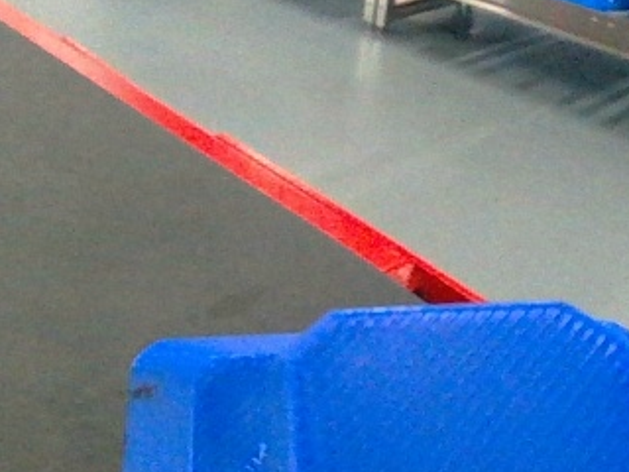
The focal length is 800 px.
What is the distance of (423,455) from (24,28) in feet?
2.91

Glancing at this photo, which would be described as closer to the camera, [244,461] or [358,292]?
[244,461]

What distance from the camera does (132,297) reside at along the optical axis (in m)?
0.48

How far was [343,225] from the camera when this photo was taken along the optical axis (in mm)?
571

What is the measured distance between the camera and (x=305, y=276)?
514mm

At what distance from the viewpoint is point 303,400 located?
6.5cm

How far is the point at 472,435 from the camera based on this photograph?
0.215 ft

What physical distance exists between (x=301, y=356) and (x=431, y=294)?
0.43m

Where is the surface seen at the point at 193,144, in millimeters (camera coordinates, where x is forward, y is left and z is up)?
(666, 100, 74)

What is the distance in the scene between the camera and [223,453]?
64 mm

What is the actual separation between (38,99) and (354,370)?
27.94 inches

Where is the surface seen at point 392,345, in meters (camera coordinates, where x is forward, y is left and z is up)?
(0.070, -0.007, -0.010)

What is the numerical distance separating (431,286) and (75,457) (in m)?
0.26

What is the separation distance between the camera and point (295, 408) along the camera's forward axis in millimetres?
65

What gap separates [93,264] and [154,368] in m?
0.45

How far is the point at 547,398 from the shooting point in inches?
2.70

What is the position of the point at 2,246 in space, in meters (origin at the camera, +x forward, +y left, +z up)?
(0.516, 0.204, -0.008)

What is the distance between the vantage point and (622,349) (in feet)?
0.23
